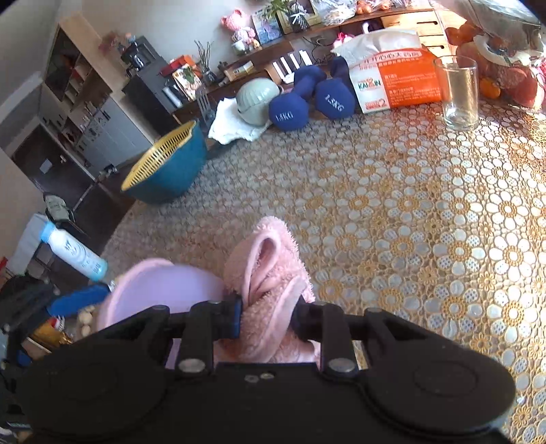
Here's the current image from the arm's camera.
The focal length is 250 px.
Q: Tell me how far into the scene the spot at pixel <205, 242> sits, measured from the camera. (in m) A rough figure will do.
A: 0.31
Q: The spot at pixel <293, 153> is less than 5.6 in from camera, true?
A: No.
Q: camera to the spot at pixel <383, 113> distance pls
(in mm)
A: 295
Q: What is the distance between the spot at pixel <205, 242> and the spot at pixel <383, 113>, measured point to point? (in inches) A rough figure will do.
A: 12
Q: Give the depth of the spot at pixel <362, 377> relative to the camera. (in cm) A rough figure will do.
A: 5
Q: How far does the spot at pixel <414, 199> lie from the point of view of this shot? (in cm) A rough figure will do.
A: 20
